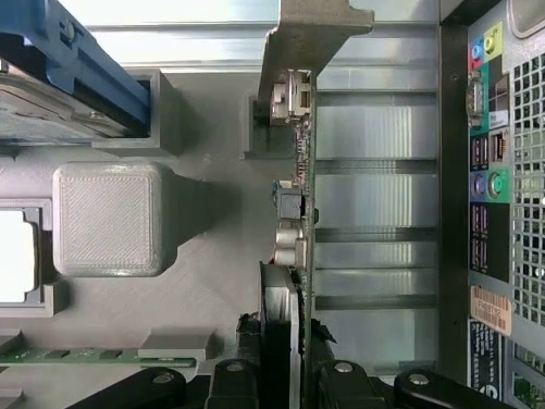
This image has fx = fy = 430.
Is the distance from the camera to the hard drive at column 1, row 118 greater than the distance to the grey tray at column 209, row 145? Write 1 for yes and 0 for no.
0

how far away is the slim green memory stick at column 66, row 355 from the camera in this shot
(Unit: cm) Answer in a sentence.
In this image, the depth of the slim green memory stick at column 66, row 355 is roughly 23.2 centimeters.

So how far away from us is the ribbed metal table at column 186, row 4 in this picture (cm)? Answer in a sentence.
The ribbed metal table at column 186, row 4 is at a depth of 24.7 centimeters.

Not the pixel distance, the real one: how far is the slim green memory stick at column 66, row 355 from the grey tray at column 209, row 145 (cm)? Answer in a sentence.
The straight-line distance between the slim green memory stick at column 66, row 355 and the grey tray at column 209, row 145 is 14.1 centimeters.

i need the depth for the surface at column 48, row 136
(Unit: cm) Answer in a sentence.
In this image, the depth of the surface at column 48, row 136 is roughly 20.0 centimeters.

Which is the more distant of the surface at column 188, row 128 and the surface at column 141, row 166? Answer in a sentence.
Given the surface at column 188, row 128 and the surface at column 141, row 166, the farther one from the lens is the surface at column 188, row 128.

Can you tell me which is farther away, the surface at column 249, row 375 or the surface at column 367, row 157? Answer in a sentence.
In terms of distance to the camera, between the surface at column 249, row 375 and the surface at column 367, row 157 the larger belongs to the surface at column 367, row 157.

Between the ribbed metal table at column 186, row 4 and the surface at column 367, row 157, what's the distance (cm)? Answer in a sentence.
In the real scene, the ribbed metal table at column 186, row 4 and the surface at column 367, row 157 are separated by 13.8 centimeters, point to point.

